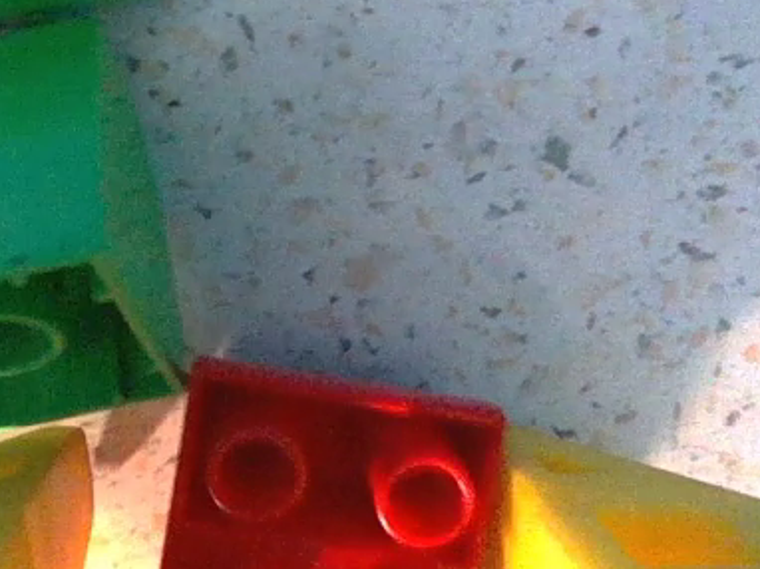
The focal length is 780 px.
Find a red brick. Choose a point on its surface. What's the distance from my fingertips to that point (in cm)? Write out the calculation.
Where the fingertips would meet: at (277, 468), depth ≈ 9.3 cm
Red brick: at (323, 510), depth ≈ 7.8 cm
Ahead = object depth − fingertip depth = 7.8 − 9.3 = -1.5 cm
Right of the fingertips ≈ 0.4 cm
Down from the fingertips ≈ -0.1 cm
Total distance = √(ahead² + right² + down²) = √((-1.5)² + 0.4² + (-0.1)²) = 1.6 cm
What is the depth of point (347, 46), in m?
0.091
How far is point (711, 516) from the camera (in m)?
0.069
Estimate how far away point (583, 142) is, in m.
0.092
